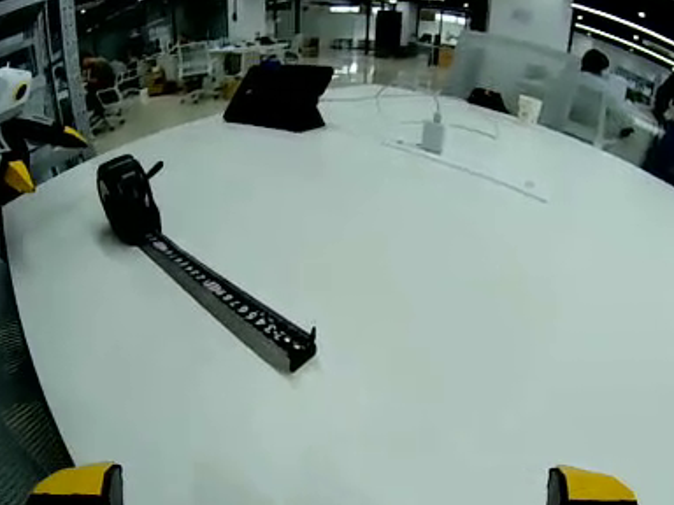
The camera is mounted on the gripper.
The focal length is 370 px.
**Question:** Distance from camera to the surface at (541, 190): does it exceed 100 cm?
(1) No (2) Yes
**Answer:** (1) No

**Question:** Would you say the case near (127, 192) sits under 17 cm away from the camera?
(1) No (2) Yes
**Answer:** (1) No

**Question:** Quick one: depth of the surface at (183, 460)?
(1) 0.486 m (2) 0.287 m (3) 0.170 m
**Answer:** (3) 0.170 m

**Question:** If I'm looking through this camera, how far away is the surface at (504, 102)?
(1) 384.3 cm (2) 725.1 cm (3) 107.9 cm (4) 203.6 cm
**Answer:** (3) 107.9 cm

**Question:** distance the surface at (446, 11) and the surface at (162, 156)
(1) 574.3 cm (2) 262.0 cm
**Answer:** (1) 574.3 cm

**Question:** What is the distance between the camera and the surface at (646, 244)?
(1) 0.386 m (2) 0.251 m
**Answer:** (1) 0.386 m

